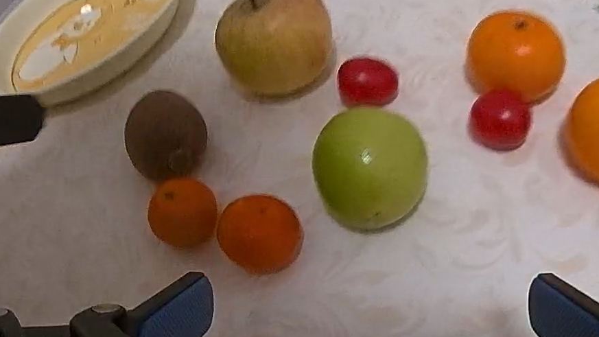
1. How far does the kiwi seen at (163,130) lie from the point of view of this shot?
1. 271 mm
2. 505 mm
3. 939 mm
1
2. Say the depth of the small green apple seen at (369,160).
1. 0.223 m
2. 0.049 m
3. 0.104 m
1
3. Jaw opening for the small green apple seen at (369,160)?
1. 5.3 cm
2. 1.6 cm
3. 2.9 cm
1
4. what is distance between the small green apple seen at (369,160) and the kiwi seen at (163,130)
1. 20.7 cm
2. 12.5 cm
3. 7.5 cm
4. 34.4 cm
2
